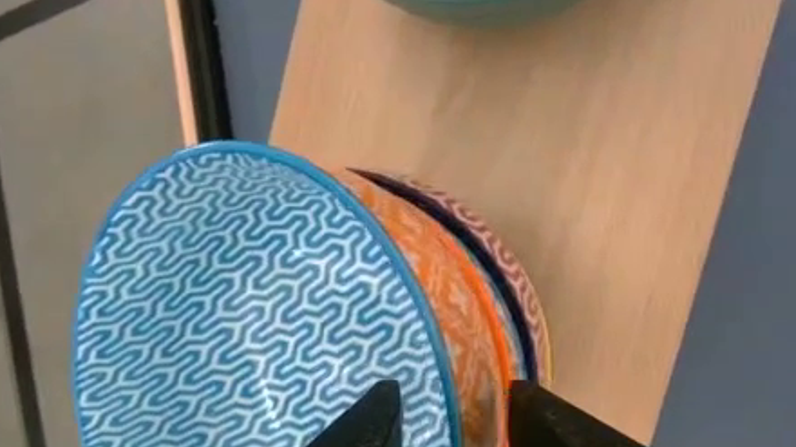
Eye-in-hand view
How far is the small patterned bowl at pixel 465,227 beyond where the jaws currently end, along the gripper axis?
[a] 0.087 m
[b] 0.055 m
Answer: b
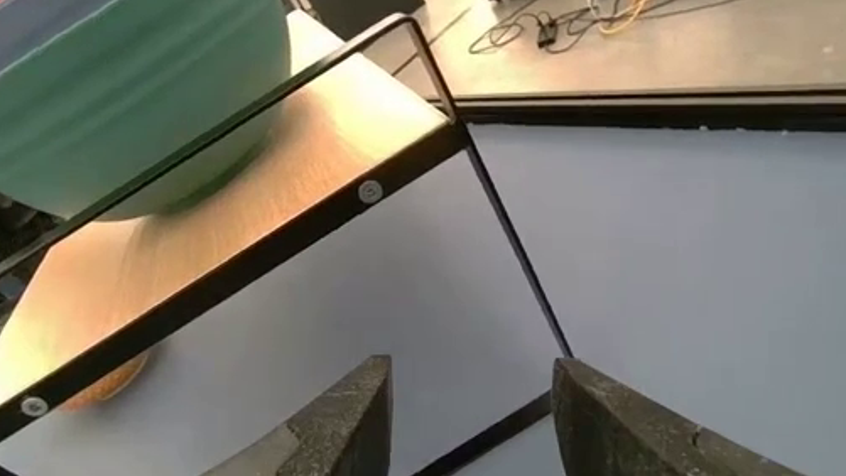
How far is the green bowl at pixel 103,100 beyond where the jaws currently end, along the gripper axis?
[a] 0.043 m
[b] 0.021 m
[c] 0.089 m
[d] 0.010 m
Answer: c
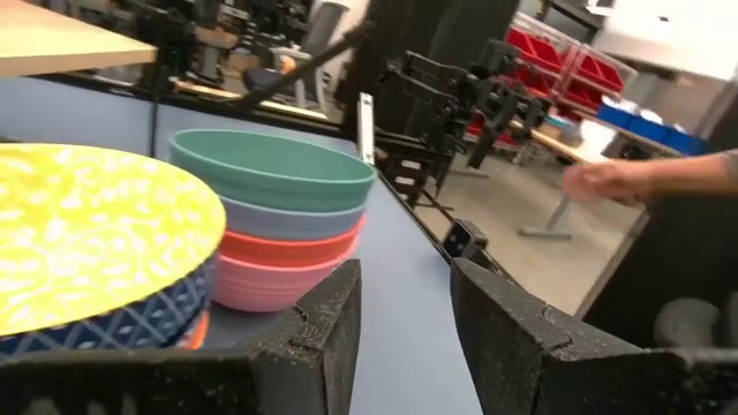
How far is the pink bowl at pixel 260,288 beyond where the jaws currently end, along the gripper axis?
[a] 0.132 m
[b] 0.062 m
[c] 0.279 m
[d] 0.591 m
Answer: a
